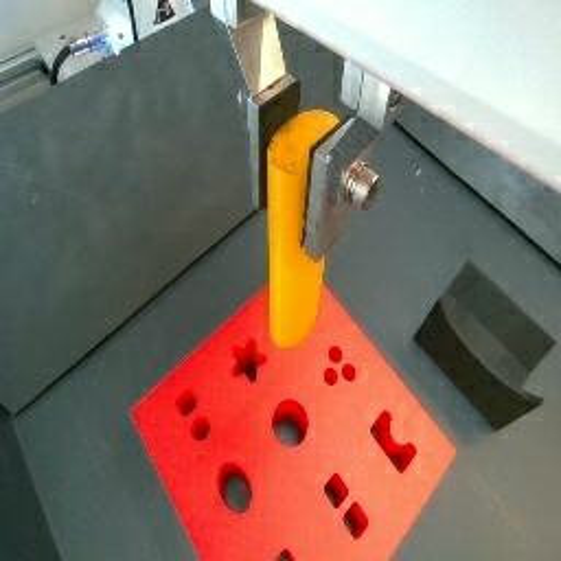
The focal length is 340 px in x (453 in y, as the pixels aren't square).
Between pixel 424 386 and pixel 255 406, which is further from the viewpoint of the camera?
pixel 424 386

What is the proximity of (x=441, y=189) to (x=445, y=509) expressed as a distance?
35.9 cm

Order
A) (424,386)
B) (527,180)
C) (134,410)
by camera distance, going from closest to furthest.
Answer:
(134,410), (424,386), (527,180)

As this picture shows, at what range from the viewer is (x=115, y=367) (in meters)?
0.406

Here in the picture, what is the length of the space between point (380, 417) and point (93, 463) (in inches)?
12.02

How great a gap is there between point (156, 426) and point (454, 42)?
0.337 m

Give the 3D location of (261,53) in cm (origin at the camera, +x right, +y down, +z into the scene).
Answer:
(-0.5, -6.4, 12.8)

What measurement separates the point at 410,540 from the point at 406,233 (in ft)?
1.000

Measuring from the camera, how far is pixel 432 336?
408 millimetres

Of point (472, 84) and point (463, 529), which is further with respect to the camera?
point (463, 529)

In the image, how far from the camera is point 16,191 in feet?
1.158

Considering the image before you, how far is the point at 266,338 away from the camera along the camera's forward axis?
14.72 inches

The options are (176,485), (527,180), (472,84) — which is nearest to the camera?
(472,84)

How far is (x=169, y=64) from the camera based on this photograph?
41.4cm

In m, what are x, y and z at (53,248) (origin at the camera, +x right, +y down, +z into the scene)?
(-0.244, -0.028, 0.376)

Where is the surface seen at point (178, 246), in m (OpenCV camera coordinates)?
(-0.125, -0.036, 0.449)

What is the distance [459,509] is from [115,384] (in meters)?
0.392

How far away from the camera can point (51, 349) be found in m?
0.386

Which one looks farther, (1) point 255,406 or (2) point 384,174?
(2) point 384,174

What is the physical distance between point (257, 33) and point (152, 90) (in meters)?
0.334

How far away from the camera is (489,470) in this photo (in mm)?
375

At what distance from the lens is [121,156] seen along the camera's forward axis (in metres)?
0.401

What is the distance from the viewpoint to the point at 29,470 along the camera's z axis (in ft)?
1.171
